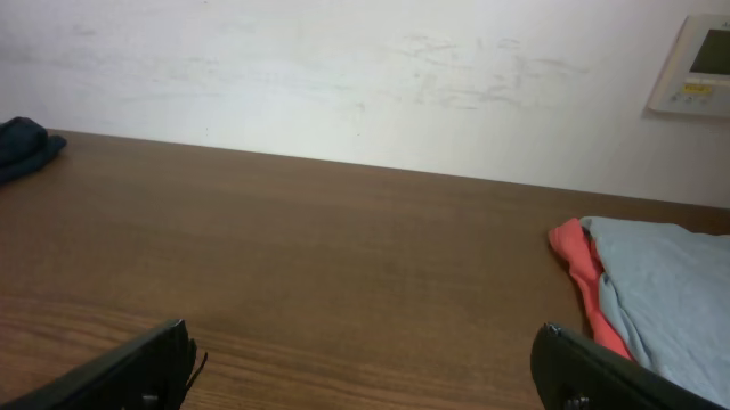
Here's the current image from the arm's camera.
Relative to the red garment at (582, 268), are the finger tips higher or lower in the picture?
lower

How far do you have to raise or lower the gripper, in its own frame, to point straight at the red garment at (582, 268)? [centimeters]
down: 15

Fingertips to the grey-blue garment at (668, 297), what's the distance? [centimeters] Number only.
38

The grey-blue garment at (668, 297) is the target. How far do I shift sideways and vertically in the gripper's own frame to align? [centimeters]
right: 29; down: 15

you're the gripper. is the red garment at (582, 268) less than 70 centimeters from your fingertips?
yes

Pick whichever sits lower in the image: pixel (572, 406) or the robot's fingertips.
pixel (572, 406)

